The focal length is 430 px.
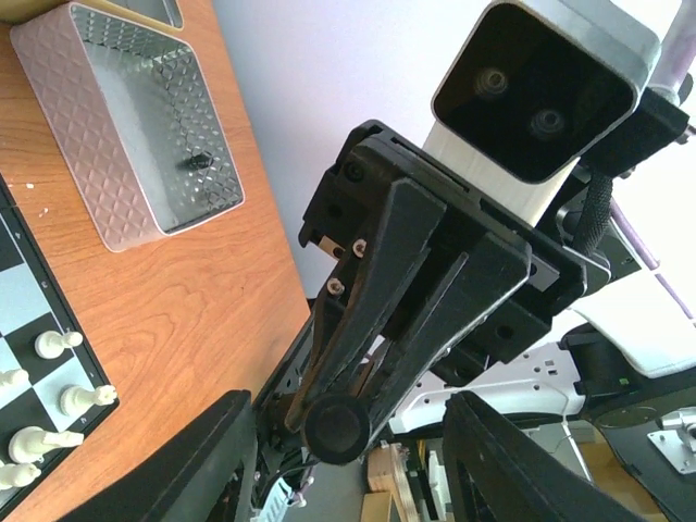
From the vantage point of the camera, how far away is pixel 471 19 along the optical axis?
647 mm

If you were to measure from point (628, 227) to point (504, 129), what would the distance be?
20.8 cm

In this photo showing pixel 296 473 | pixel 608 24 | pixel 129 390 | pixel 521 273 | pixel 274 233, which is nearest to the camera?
pixel 608 24

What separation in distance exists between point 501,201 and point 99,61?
370 mm

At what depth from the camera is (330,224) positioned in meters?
0.174

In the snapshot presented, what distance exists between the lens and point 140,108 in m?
0.404

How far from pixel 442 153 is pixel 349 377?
0.300ft

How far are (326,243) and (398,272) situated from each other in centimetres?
6.8

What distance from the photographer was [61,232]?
0.956ft

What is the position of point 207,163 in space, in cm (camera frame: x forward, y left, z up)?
(45.4, 14.7, 10.5)

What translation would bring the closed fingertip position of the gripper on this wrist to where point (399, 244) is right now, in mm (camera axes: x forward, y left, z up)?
(29, -15, 40)

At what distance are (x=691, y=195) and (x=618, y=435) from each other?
16.04 inches

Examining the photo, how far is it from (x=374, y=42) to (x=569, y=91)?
0.649m

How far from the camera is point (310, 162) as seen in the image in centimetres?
74.1

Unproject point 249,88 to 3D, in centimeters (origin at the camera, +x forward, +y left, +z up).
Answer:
(72.3, 16.2, 29.6)

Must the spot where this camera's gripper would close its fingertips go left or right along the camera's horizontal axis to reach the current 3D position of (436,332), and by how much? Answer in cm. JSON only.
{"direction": "right", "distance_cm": 2.4}

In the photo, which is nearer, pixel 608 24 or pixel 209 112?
pixel 608 24

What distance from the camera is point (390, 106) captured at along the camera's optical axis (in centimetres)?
69.9

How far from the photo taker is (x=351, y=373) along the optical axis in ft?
0.347

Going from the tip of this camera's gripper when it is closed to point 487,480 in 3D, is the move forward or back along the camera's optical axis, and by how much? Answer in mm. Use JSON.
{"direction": "back", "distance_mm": 20}

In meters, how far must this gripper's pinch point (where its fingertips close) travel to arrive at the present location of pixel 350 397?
0.004

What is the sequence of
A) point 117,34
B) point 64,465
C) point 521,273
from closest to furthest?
point 521,273
point 64,465
point 117,34

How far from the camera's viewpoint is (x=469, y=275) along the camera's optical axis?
0.126m

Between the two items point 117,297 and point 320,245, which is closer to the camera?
point 320,245

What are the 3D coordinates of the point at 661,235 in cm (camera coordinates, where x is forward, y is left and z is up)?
(67.9, -51.3, 4.3)

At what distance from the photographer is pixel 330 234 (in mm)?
178

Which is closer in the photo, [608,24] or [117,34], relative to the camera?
[608,24]
